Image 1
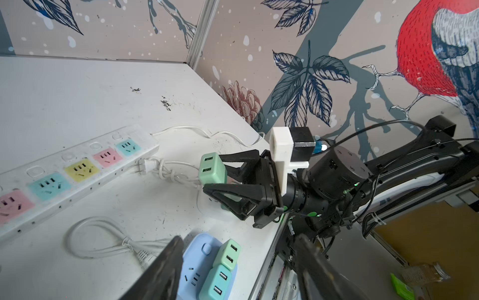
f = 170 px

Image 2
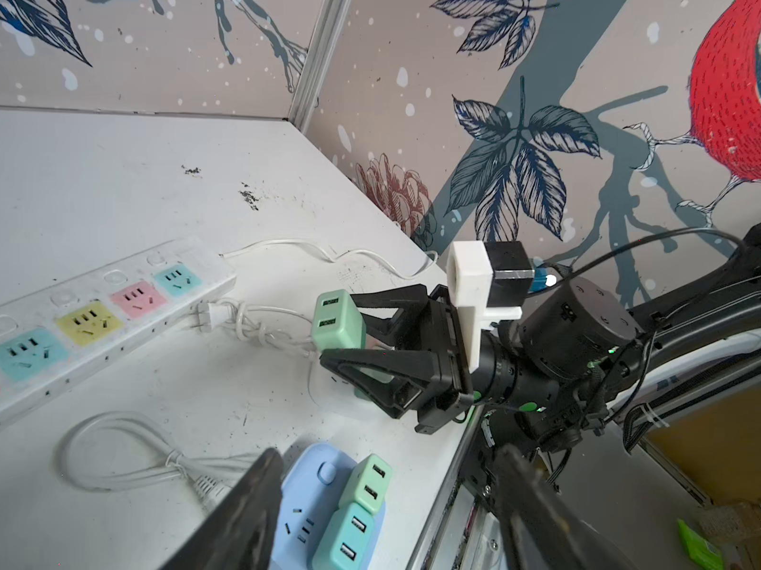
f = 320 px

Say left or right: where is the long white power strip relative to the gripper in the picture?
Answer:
left
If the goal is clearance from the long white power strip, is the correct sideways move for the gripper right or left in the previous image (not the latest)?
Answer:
right
